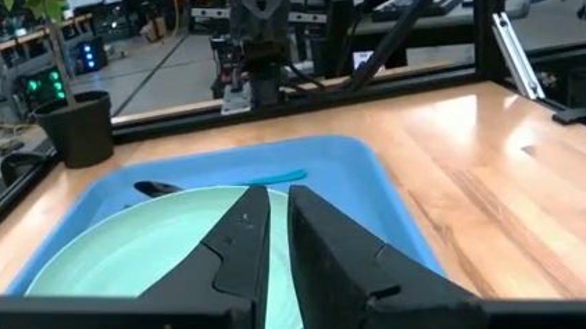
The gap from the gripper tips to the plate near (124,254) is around 14in.
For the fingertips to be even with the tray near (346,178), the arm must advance 14in.
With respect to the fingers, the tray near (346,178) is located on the right.
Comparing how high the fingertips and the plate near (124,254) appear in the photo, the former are higher.
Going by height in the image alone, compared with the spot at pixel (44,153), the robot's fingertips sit lower.
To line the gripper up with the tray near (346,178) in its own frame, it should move 5in to the right and 6in down.
